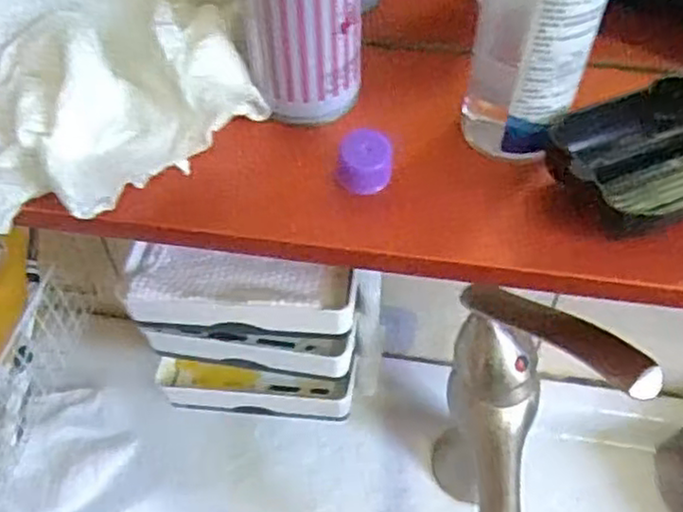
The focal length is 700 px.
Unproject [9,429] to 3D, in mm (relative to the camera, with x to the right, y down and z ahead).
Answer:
(-194, 102, 408)

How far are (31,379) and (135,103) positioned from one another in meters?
0.23

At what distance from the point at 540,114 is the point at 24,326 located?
0.31 metres

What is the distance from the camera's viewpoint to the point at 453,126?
281 millimetres

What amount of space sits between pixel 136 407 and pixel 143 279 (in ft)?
0.60

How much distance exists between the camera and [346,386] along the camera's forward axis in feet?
1.40

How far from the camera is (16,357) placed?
0.41 m

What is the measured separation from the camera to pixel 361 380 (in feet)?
1.49

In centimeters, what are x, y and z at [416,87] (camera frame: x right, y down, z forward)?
(3.2, -7.3, 30.0)

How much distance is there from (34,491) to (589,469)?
1.256ft

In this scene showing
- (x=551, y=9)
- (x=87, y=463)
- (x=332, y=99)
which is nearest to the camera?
(x=551, y=9)

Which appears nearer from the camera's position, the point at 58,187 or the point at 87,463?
the point at 58,187

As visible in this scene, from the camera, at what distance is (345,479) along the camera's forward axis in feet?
1.61

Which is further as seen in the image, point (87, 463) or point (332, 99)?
point (87, 463)

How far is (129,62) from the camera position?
0.900ft

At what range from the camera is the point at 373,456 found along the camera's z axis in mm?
491

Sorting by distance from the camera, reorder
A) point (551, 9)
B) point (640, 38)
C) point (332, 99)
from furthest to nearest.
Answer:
point (640, 38) > point (332, 99) > point (551, 9)

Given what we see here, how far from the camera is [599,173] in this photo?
0.25m

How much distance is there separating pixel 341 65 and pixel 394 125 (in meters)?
0.04

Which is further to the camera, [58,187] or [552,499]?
[552,499]

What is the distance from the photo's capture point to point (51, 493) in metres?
0.46

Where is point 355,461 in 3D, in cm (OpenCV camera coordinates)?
(1.0, 14.5, 49.2)

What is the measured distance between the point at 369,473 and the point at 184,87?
1.067 ft
